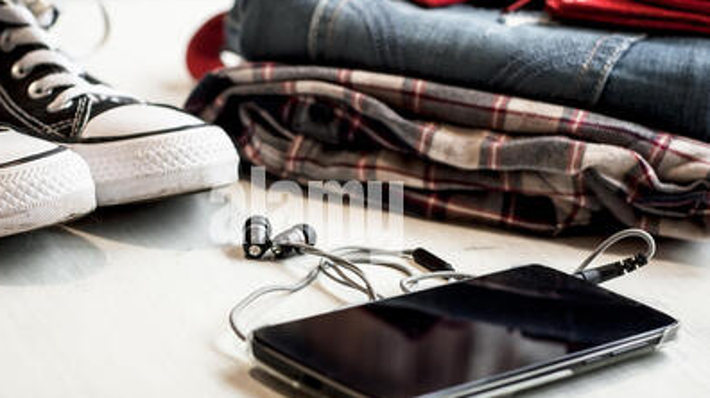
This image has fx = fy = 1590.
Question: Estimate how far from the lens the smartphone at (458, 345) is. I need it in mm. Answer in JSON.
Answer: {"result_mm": 546}

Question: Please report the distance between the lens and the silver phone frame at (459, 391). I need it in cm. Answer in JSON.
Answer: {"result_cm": 52.5}

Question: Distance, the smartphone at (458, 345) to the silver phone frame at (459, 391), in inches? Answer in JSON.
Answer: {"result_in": 1.0}

